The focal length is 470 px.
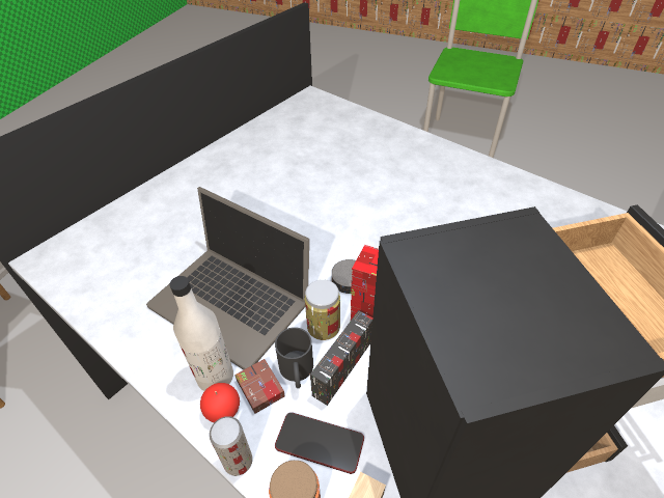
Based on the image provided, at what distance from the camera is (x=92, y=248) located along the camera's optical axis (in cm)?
123.5

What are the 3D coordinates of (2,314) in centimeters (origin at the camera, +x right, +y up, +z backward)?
(-139.8, -28.0, -200.9)

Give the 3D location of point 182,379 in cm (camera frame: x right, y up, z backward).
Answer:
(-30.8, -26.8, -97.4)

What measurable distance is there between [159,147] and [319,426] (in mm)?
951

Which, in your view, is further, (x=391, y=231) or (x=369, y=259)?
(x=391, y=231)

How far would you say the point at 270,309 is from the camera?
1076mm

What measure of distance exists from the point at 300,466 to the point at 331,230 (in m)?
0.65

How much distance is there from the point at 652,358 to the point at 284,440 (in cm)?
61.5

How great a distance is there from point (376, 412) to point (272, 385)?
20.9 centimetres

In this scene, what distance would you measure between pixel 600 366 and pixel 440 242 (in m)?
0.23

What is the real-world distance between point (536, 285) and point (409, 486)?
0.38 m

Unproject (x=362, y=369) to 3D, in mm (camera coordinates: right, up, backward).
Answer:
(64, -251, -983)

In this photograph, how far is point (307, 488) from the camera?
738 millimetres

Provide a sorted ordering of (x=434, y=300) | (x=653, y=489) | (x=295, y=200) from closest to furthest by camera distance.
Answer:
1. (x=434, y=300)
2. (x=653, y=489)
3. (x=295, y=200)

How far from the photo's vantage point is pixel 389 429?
0.79 meters

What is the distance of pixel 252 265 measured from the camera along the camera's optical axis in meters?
1.13

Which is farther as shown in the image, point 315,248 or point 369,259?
point 315,248

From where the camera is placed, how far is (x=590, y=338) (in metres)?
0.52

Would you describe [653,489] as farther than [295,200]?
No

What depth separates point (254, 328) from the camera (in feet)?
3.42

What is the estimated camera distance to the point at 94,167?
4.169 ft

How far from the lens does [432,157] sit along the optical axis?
1491mm

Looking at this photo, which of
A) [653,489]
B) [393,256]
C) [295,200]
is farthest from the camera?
[295,200]
